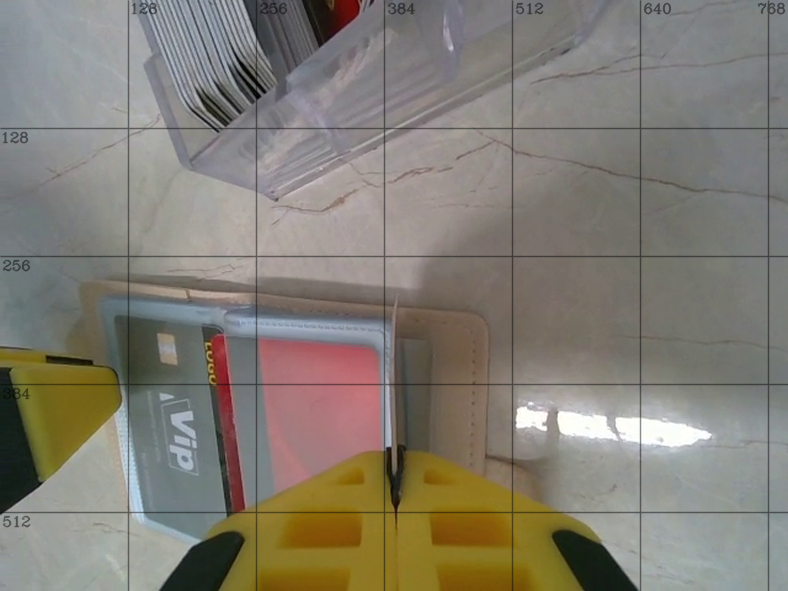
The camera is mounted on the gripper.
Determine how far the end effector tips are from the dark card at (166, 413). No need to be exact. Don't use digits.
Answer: One hundred nineteen millimetres.
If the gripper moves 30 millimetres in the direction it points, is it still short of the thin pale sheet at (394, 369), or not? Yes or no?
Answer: Yes.
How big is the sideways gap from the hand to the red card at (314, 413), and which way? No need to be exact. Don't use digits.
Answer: Left twenty-four millimetres.
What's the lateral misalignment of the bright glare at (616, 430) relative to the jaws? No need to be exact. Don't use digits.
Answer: Right fifty-four millimetres.
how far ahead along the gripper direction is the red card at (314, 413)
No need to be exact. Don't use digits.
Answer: Forty-eight millimetres.
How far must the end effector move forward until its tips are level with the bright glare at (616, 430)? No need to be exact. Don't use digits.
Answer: Twenty-four millimetres.
